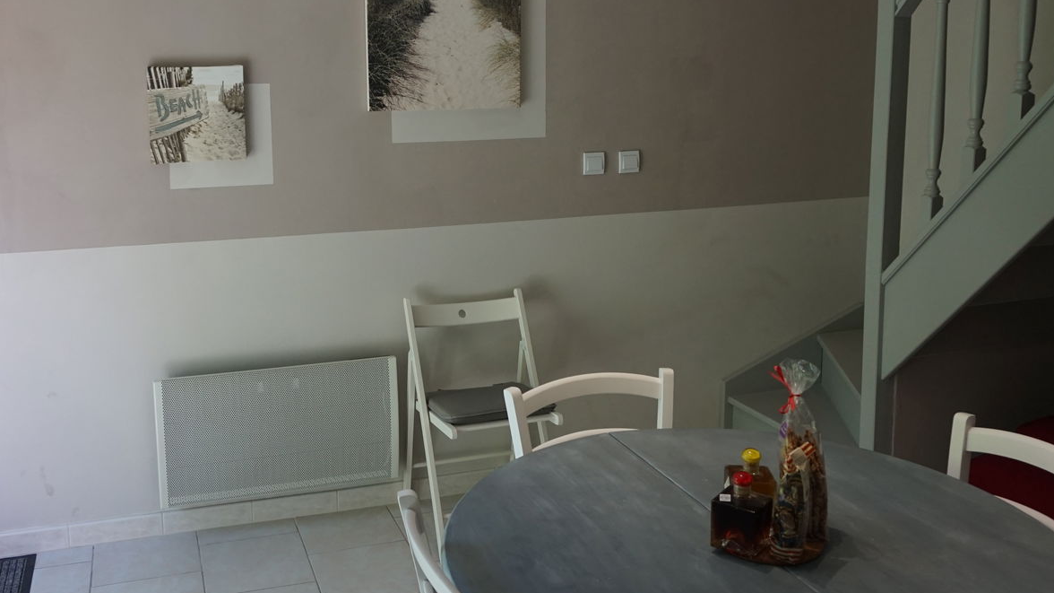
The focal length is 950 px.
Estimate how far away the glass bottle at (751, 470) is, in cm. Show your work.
Edge pixels: (723, 483), (776, 483)
Actual span ≈ 9.4 cm
Apparent span = 776 - 723 = 53 px
Depth = focal length * actual span / apparent span = 950 * 9.4 / 53 = 168.5 cm
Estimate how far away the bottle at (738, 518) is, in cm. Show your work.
Edge pixels: (740, 465), (740, 558)
Actual span ≈ 15.5 cm
Apparent span = 558 - 465 = 93 px
Depth = focal length * actual span / apparent span = 950 * 15.5 / 93 = 158.3 cm
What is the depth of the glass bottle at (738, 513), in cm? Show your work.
Edge pixels: (740, 466), (741, 558)
Actual span ≈ 15.4 cm
Apparent span = sqrt((741 - 740)^2 + (558 - 466)^2) = 92 px
Depth = focal length * actual span / apparent span = 950 * 15.4 / 92 = 159.0 cm
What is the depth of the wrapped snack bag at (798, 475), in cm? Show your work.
Edge pixels: (798, 359), (798, 563)
Actual span ≈ 34.0 cm
Apparent span = 563 - 359 = 204 px
Depth = focal length * actual span / apparent span = 950 * 34.0 / 204 = 158.3 cm
